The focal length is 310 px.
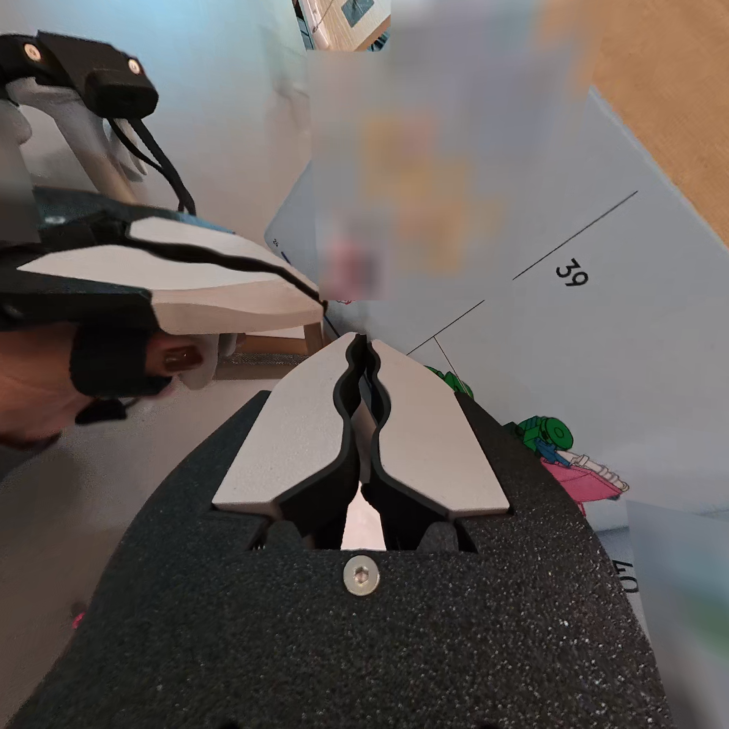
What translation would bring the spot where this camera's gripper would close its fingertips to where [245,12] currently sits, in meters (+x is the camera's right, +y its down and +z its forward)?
(-0.215, -0.624, 0.409)

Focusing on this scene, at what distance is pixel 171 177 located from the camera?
0.234 meters

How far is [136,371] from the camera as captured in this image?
4.39 inches

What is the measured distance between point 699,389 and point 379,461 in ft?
0.307

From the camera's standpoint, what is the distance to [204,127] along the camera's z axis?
14.23 inches

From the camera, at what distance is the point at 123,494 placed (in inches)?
8.67

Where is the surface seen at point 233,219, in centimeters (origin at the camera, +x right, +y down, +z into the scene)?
(-13.8, -15.2, 32.2)

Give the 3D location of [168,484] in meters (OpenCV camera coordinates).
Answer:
(-0.043, 0.026, 0.067)

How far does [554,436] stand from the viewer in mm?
106

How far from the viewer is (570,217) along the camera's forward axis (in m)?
0.093

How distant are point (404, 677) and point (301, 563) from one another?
0.021 metres

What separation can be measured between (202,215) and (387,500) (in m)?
0.337

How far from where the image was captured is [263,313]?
4.24 inches

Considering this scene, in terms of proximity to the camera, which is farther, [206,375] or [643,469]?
[206,375]

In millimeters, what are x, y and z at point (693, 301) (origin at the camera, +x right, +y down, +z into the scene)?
(91, -17, 84)

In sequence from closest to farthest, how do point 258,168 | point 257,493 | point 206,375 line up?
point 257,493, point 206,375, point 258,168

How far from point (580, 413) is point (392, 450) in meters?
0.070

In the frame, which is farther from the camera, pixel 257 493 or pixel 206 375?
pixel 206 375

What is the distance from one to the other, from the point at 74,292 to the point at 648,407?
17.2 cm

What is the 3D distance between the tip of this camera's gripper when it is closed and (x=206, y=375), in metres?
0.071

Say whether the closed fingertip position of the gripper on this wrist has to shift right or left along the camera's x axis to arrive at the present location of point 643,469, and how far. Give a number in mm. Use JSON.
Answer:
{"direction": "right", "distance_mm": 86}

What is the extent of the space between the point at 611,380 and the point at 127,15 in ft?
2.105

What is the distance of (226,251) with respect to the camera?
12.2 cm

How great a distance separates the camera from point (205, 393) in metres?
0.277

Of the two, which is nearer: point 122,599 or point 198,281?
point 122,599

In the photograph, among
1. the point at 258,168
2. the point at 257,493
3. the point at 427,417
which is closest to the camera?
the point at 257,493

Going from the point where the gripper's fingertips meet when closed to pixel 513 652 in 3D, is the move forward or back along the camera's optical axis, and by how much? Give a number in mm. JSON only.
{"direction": "back", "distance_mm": 101}
